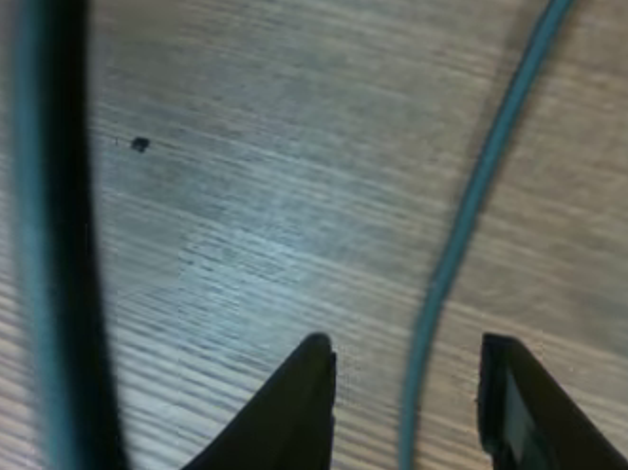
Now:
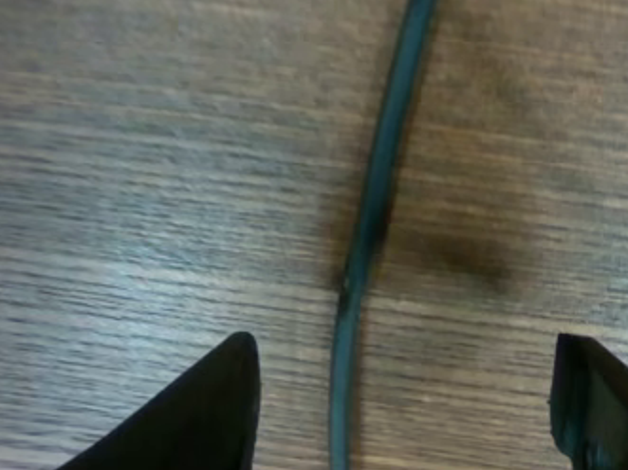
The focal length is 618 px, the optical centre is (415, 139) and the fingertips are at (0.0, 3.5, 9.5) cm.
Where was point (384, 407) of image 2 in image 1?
[444, 380]
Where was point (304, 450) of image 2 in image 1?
[385, 399]
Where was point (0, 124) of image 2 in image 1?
[220, 139]
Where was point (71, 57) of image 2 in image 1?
[272, 106]
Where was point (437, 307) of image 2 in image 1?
[492, 316]
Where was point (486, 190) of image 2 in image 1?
[539, 239]
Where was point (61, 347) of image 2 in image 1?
[232, 293]
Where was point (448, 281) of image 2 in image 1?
[502, 298]
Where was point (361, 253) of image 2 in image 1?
[447, 265]
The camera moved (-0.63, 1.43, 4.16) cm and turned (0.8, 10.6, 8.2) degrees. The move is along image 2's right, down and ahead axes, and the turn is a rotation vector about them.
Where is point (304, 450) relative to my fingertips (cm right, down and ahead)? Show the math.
In image 1: (385, 399)
Lens distortion: small
Without the rotation = (385, 399) rotated by (-0.8, -10.6, -8.2) degrees = (308, 425)
Shift in y = 425 − 450 = -25 px
Pixels from centre = 425 − 139 = 286 px
Depth = (focal length × move down − pixels from centre × move ahead) ÷ shift = (618 × 1.43 − 286 × 4.16) ÷ (-25) = (883.74 − 1189.76) ÷ (-25) = -306.02 ÷ (-25) = 12.2 cm
Right of the camera = (x − centre x) × depth ÷ focal length = (304 − 415) × 12.2 ÷ 618 = -2.2 cm
Down from the camera = (y − centre y) × depth ÷ focal length = (450 − 139) × 12.2 ÷ 618 = 6.1 cm
From the fingertips = (right, down, depth) − fingertips = (-2.2, 6.1, 12.2) − (0.0, 3.5, 9.5) = (-2.2, 2.6, 2.7) cm
Between the fingers? no
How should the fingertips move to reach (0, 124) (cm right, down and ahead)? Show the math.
In image 1: (220, 139)
Lens distortion: small
Without the rotation = (220, 139) rotated by (-0.8, -10.6, -8.2) degrees = (88, 187)
Shift in x = 88 − 0 = 88 px
Pixels from centre = 88 − 415 = -327 px
Depth = (focal length × move right − pixels from centre × move ahead) ÷ shift = (618 × (-0.63) − (-327) × 4.16) ÷ 88 = (-389.34 − (-1360.32)) ÷ 88 = 970.98 ÷ 88 = 11.0 cm
Right of the camera = (x − centre x) × depth ÷ focal length = (0 − 415) × 11.0 ÷ 618 = -7.4 cm
Down from the camera = (y − centre y) × depth ÷ focal length = (124 − 139) × 11.0 ÷ 618 = -0.3 cm
From the fingertips = (right, down, depth) − fingertips = (-7.4, -0.3, 11.0) − (0.0, 3.5, 9.5) = (-7.4, -3.8, 1.5) cm
Between the fingers? no
